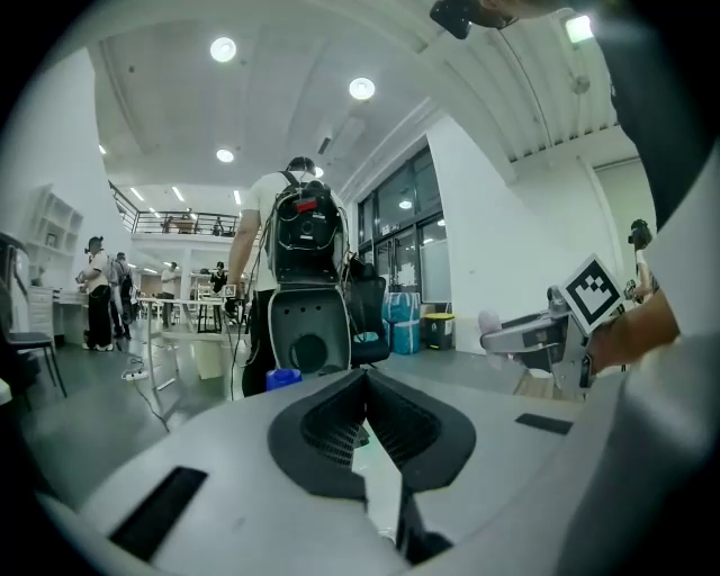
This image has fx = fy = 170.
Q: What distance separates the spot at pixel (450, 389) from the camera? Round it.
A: About 119 cm
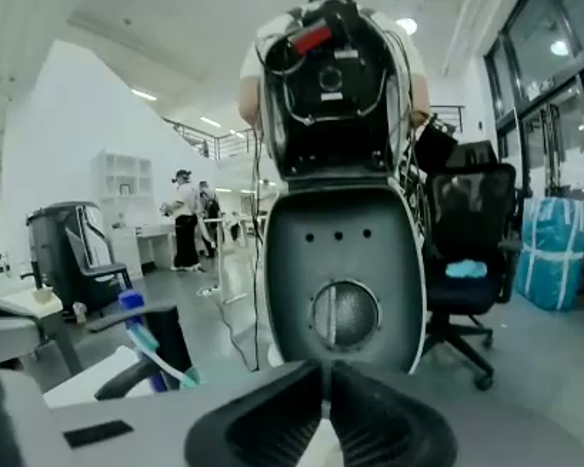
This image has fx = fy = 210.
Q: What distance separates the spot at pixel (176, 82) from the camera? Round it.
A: About 527 cm
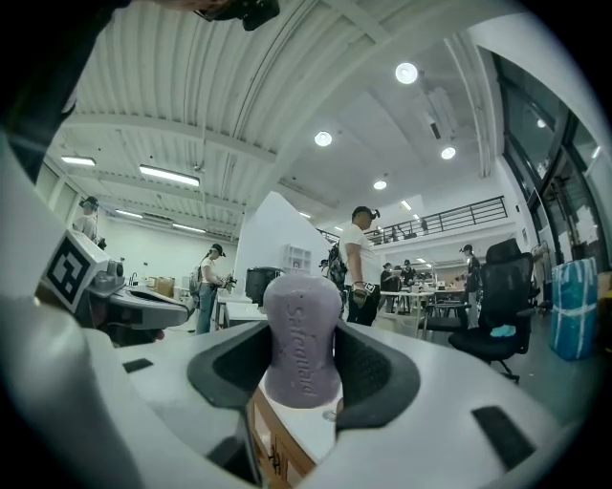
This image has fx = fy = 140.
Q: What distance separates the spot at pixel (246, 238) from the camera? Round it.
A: About 283 cm
